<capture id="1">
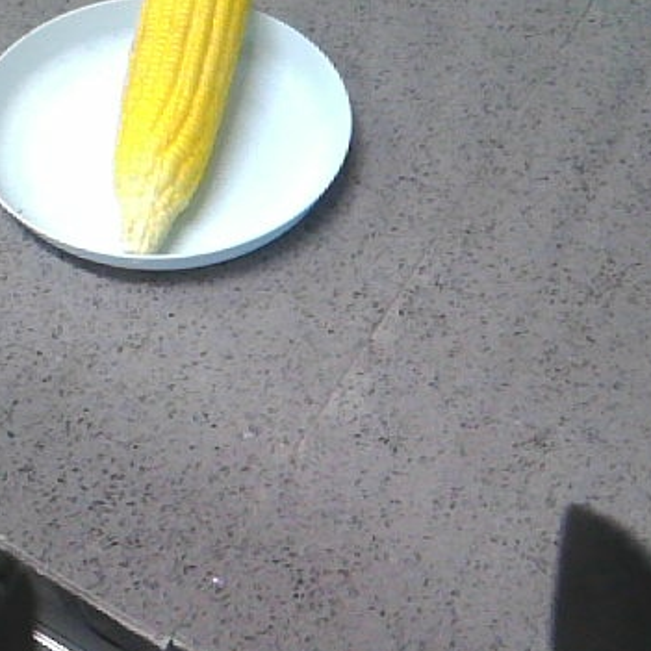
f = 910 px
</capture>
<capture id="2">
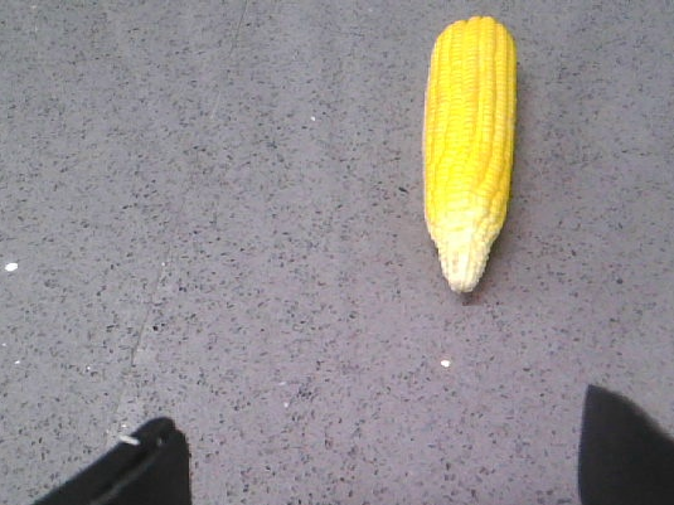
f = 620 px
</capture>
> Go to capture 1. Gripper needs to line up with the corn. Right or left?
left
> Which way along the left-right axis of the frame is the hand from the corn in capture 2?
left
